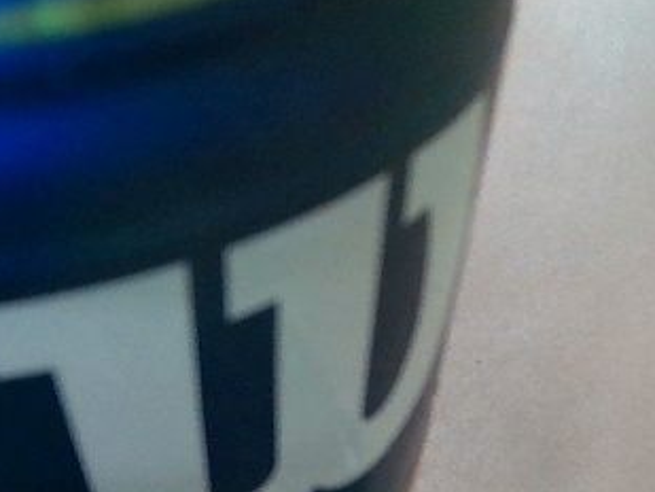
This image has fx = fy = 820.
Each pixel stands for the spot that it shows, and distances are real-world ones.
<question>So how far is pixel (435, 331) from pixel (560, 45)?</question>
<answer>40.0 cm</answer>
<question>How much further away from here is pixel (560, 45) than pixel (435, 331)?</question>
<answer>36.6 cm</answer>
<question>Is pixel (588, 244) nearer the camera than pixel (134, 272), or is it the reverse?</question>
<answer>Pixel (134, 272)</answer>
